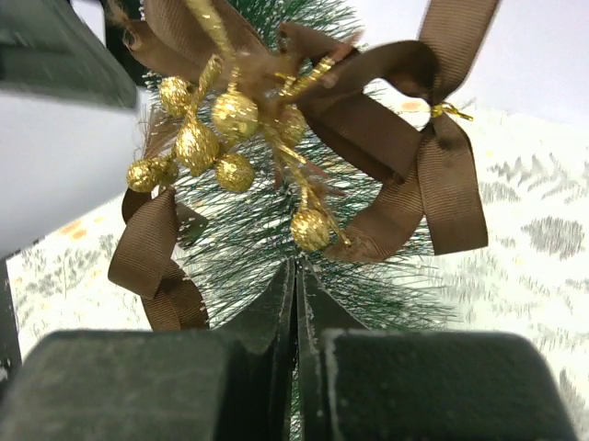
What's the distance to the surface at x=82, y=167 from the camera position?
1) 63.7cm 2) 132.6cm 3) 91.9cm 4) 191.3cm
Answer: 1
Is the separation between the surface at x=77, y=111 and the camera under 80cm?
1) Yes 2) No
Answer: 1
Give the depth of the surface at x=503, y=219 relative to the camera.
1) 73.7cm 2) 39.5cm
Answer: 2
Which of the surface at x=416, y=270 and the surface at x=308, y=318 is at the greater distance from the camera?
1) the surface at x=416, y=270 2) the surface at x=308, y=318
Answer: 1
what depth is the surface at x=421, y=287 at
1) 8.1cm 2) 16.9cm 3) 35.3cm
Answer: 3
